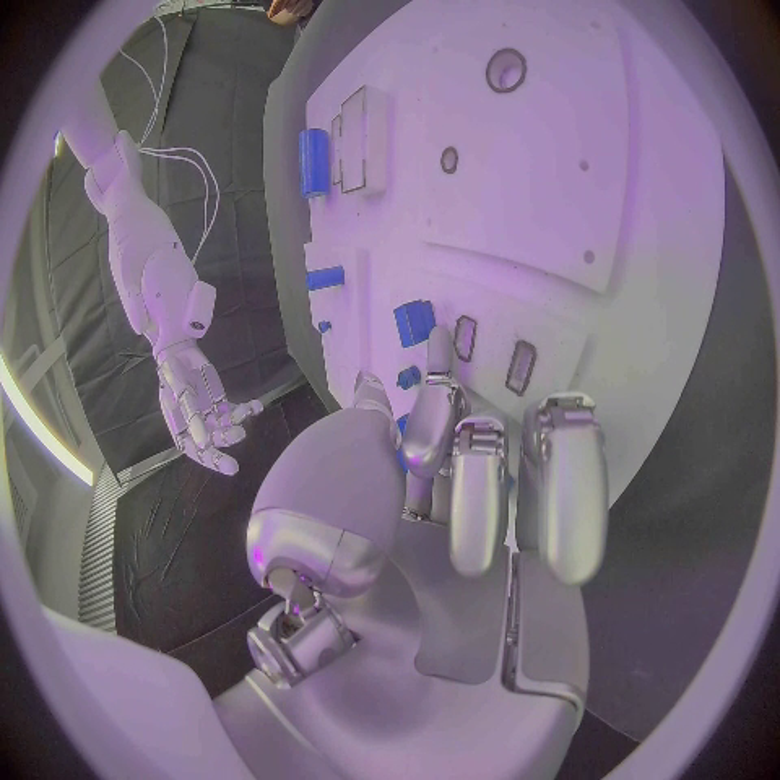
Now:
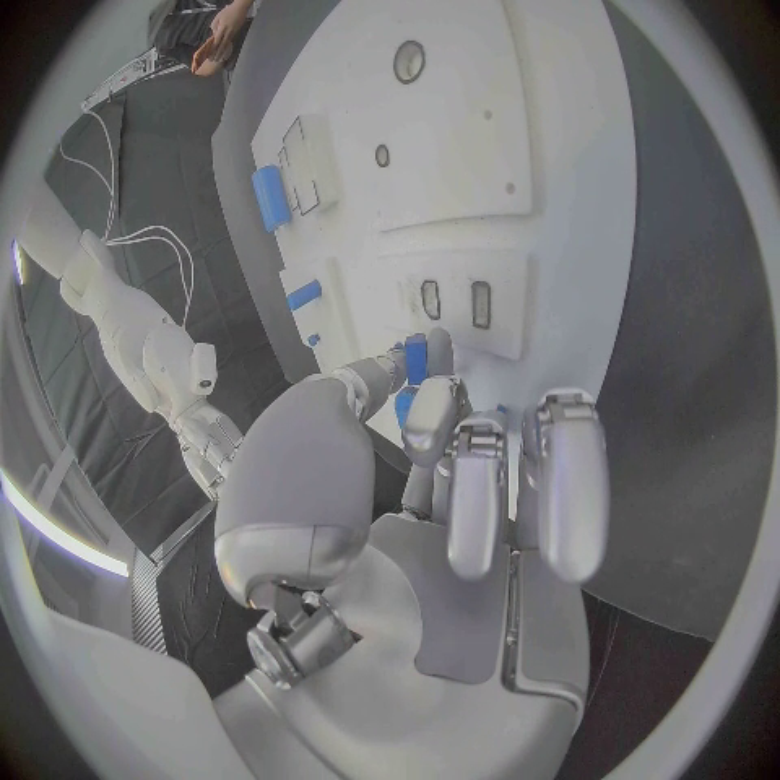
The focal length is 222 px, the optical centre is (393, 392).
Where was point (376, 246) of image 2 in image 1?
[416, 255]
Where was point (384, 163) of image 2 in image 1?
[449, 169]
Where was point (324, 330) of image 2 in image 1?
[337, 321]
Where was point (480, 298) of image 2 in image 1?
[520, 359]
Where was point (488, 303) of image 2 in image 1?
[529, 368]
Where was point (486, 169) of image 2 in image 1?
[567, 224]
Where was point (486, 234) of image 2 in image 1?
[546, 294]
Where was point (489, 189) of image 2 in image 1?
[565, 247]
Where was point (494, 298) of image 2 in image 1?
[537, 366]
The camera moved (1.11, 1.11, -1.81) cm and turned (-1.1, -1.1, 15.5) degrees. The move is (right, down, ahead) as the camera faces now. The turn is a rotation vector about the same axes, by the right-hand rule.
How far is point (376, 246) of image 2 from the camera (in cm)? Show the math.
In image 1: (416, 255)
Lens distortion: too large to triangulate
Depth by eye: about 16.4 cm
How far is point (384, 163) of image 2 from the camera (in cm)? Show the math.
In image 1: (449, 169)
Lens distortion: too large to triangulate
Depth by eye: about 11.4 cm
